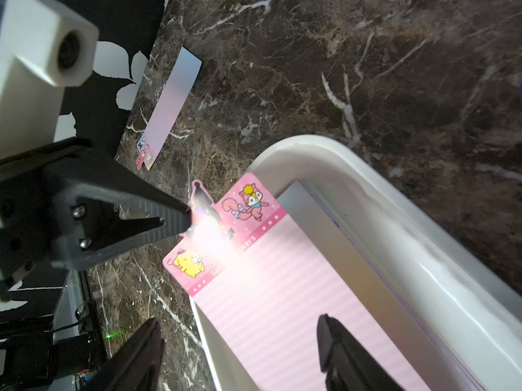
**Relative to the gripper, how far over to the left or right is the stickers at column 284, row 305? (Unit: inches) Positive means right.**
+1.2

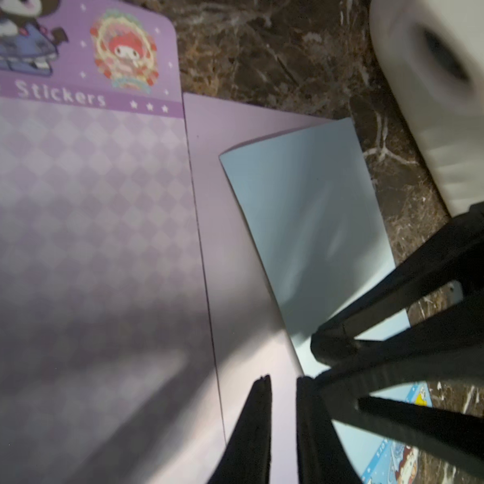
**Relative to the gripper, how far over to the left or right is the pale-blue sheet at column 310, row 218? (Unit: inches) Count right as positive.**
+0.6

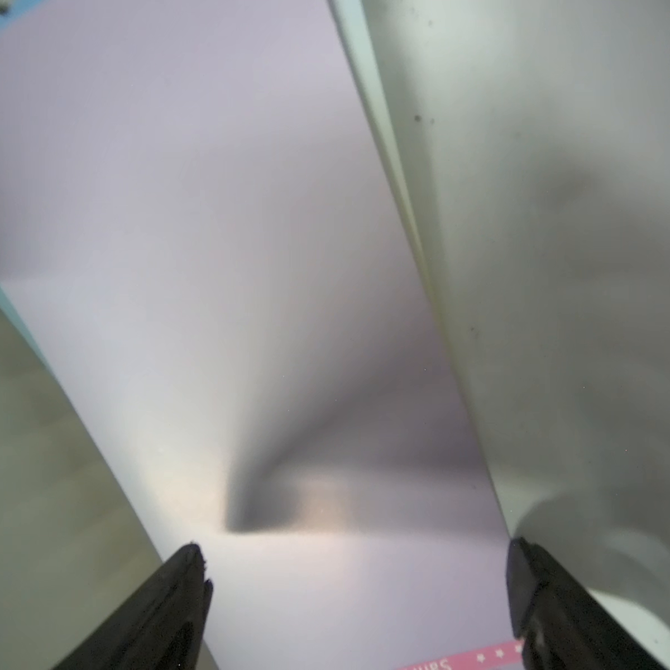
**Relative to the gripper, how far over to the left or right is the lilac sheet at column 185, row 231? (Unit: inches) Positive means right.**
-1.5

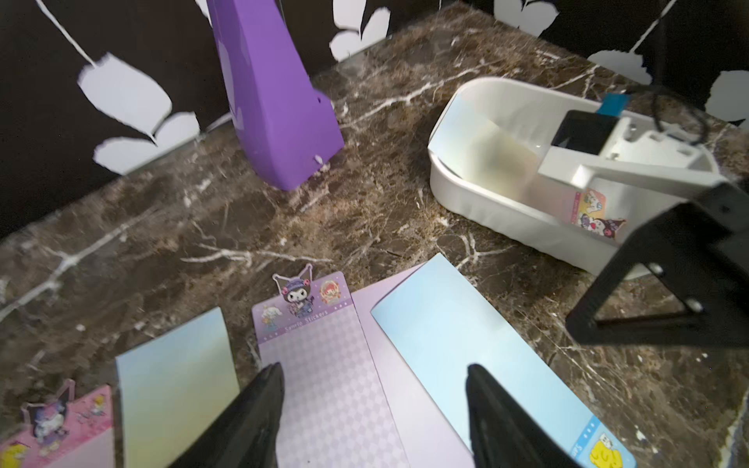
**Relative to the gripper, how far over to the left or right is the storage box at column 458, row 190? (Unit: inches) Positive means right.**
+3.6

